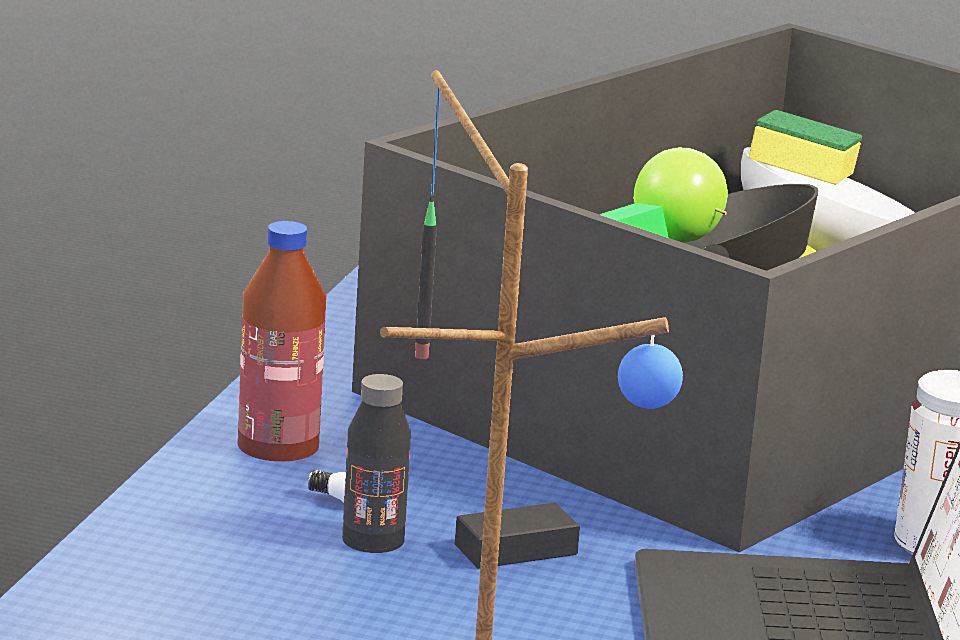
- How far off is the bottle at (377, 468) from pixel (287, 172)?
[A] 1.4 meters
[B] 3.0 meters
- [B] 3.0 meters
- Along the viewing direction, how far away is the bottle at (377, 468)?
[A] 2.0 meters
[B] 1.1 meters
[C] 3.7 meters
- [A] 2.0 meters
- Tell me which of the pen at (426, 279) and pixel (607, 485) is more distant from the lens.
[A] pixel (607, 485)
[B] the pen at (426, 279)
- [A] pixel (607, 485)
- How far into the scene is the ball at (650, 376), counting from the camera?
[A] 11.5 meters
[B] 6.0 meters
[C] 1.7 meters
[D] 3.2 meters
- [C] 1.7 meters
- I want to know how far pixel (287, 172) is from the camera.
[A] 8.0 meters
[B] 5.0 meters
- [B] 5.0 meters
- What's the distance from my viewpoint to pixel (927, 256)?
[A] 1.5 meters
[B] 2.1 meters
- [B] 2.1 meters
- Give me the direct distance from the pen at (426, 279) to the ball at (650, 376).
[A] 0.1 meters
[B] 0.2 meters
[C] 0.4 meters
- [B] 0.2 meters
